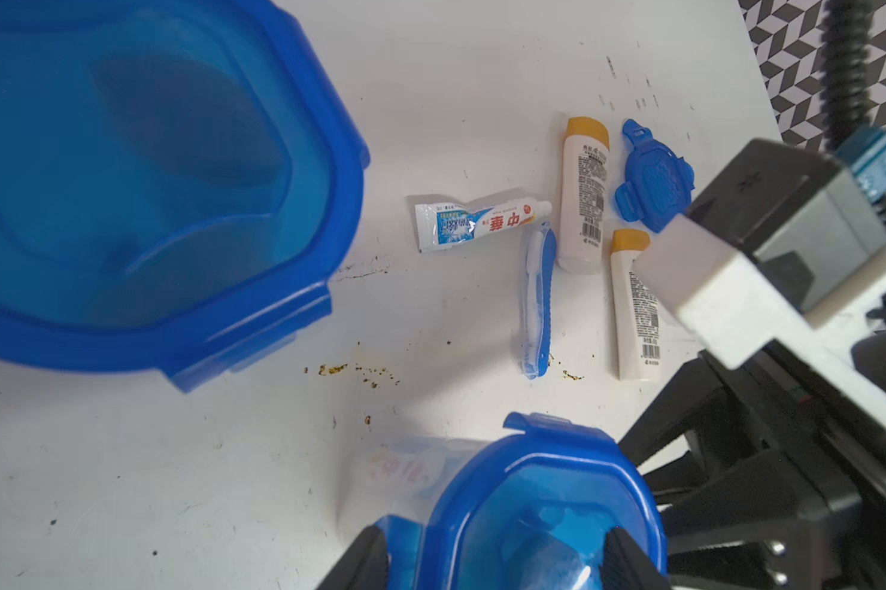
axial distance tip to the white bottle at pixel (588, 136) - 28.4 cm.
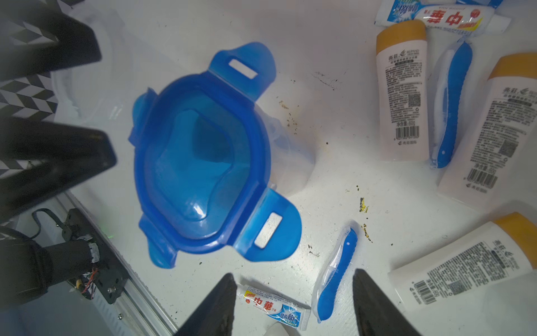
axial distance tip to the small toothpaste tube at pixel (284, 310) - 7.6 cm.
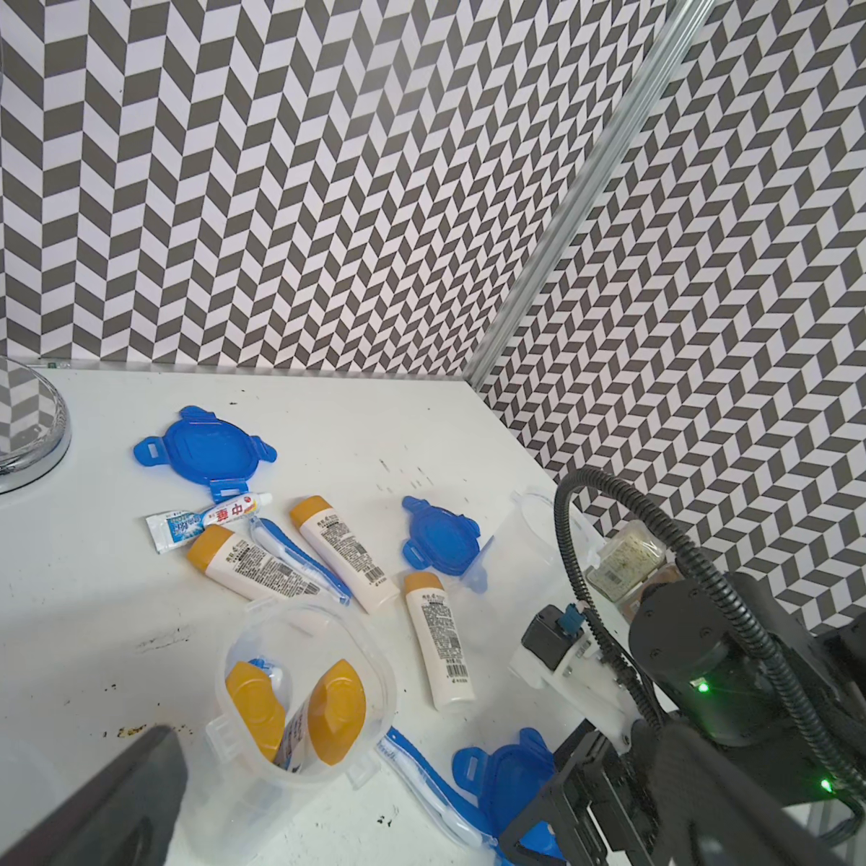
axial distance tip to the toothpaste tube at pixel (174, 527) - 26.3 cm.
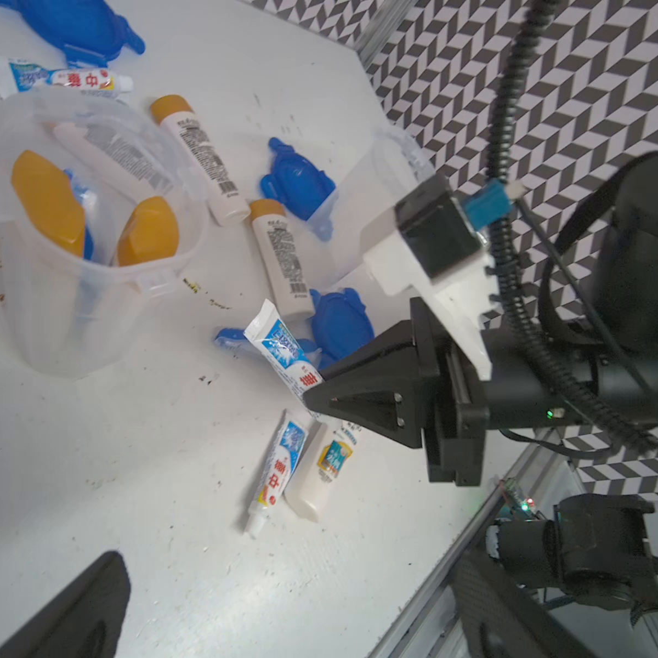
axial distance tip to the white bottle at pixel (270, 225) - 32.1 cm.
